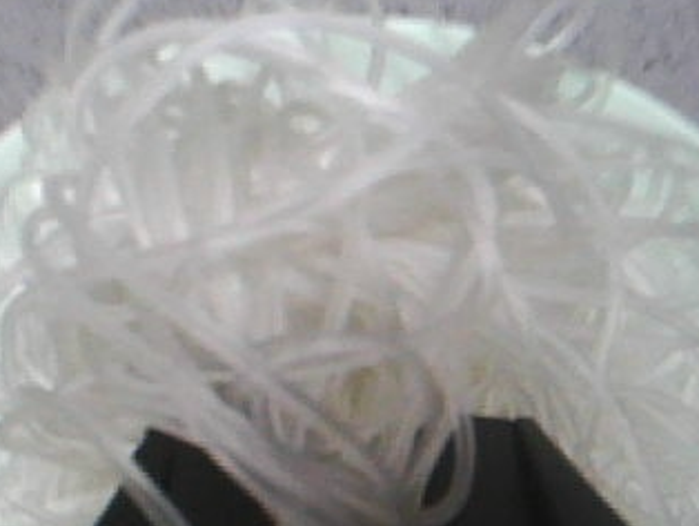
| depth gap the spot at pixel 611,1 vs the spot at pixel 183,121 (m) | 0.105 |
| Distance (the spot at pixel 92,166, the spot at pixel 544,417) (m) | 0.064 |
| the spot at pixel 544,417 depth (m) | 0.138 |
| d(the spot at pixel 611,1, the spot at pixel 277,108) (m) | 0.125 |
